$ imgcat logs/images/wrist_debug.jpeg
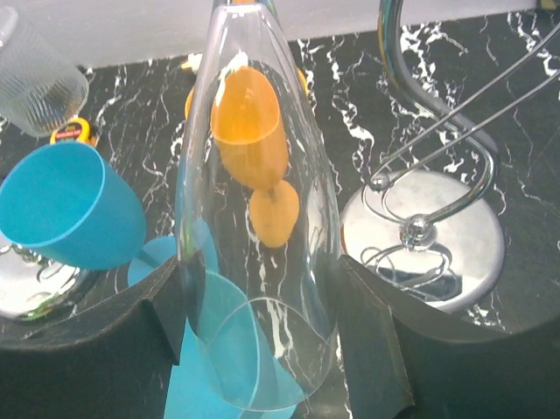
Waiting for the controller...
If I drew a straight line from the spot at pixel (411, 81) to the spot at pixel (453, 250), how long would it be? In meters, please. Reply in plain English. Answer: Around 0.193m.
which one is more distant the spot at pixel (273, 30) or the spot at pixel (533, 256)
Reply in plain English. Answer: Farther: the spot at pixel (533, 256)
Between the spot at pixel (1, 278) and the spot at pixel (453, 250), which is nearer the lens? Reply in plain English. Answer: The spot at pixel (453, 250), it seems.
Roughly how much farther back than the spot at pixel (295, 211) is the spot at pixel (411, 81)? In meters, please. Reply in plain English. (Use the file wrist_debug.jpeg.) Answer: Estimated 0.079m.
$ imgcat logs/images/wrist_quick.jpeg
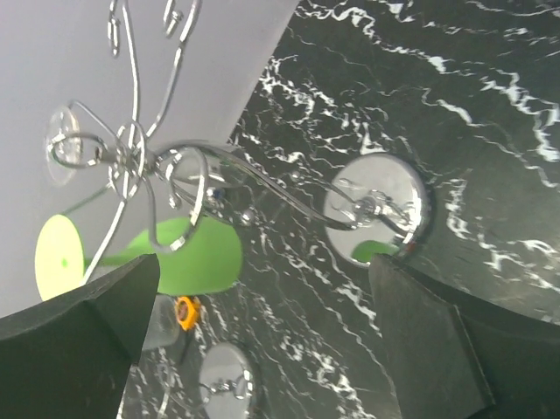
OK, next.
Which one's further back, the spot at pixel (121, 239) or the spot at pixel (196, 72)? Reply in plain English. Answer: The more distant is the spot at pixel (121, 239).
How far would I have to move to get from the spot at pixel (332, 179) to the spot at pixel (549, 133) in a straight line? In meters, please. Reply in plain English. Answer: Just about 0.242m.
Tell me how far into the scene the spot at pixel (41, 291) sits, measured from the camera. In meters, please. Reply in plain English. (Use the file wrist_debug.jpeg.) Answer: Roughly 0.387m from the viewpoint.
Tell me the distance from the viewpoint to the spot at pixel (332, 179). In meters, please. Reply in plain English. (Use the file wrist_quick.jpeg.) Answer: The depth is 0.518m.
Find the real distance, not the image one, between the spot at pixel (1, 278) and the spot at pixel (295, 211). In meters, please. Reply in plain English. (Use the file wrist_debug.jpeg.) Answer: 0.435m or so.
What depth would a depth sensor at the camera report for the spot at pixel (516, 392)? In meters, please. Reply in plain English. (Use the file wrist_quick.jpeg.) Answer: Maybe 0.064m.
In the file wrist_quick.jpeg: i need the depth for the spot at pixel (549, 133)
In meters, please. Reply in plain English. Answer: Its depth is about 0.362m.
